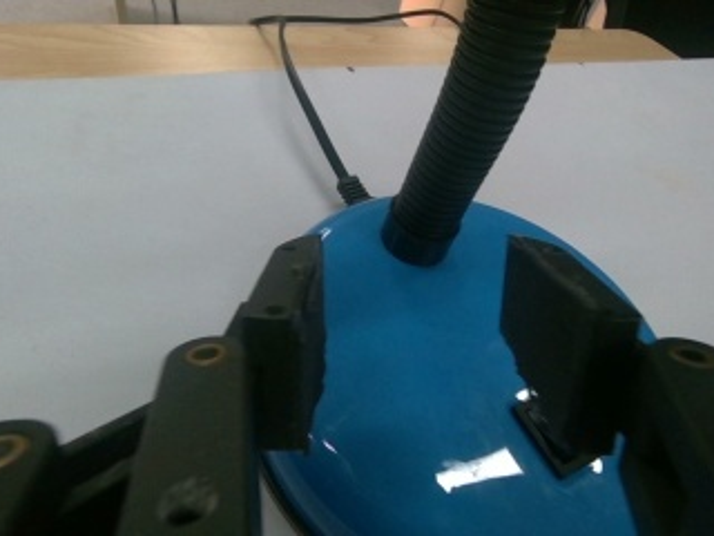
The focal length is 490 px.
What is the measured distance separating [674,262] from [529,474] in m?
0.168

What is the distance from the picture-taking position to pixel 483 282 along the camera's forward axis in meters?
0.164

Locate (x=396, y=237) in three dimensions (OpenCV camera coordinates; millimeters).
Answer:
(13, -10, 160)

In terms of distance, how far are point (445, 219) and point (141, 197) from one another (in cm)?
12.2

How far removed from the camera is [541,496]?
11.8 centimetres

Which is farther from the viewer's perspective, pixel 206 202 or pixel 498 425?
pixel 206 202

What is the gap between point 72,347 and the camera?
14.7cm

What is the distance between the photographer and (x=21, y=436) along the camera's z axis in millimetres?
59

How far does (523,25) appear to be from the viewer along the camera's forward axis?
0.360 feet

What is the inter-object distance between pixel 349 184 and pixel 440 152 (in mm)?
74

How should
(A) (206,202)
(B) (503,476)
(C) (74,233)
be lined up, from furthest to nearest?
(A) (206,202), (C) (74,233), (B) (503,476)

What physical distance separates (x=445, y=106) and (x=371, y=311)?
0.204ft

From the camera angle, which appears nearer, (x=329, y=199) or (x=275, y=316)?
(x=275, y=316)

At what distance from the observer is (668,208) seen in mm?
266

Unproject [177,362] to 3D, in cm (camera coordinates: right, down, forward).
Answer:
(-2.6, 1.4, 7.1)

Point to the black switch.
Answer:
[561,436]

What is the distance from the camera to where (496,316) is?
155 millimetres

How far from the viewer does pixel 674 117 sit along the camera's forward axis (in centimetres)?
35.0
